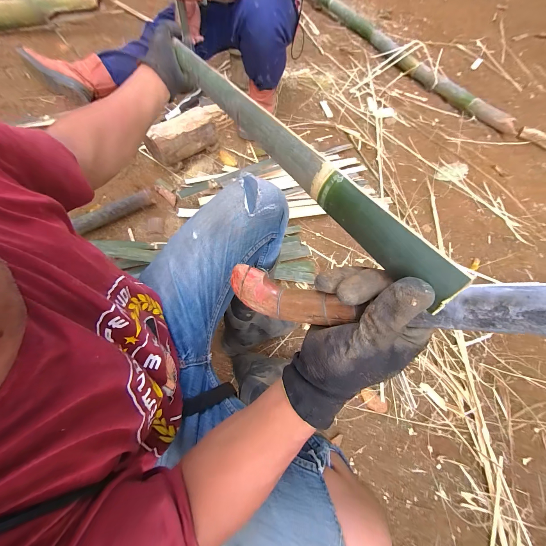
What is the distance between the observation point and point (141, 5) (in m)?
1.57

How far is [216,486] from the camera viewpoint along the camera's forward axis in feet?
0.74

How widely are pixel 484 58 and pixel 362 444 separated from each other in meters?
2.35

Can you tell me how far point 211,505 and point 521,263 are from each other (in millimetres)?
1254

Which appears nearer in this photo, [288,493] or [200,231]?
[288,493]

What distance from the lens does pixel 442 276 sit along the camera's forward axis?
14.7 centimetres

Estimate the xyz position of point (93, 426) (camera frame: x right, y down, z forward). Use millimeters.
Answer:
(-133, 114, 184)

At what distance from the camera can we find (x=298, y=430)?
0.734ft

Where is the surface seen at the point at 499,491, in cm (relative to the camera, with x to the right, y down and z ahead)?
(56.5, 54.4, 61.9)

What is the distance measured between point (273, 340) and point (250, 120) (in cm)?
58.9

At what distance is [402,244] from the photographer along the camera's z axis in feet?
0.53

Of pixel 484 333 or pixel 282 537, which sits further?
pixel 484 333

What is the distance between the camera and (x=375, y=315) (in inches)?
6.64

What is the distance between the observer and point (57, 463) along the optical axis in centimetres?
15.7

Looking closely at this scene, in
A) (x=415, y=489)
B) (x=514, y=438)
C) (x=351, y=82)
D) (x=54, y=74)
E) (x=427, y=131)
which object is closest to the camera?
(x=415, y=489)

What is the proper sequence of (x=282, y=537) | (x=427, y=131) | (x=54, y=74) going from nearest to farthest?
(x=282, y=537) < (x=54, y=74) < (x=427, y=131)

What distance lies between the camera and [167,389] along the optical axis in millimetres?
326

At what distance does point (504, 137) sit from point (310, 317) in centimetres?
170.0

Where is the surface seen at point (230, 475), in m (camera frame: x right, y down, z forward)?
(-0.038, 0.183, 0.224)

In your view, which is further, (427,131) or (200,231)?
(427,131)

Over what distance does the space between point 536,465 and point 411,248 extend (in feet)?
3.17

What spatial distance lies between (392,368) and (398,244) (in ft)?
0.31

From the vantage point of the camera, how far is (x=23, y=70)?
110.7 centimetres
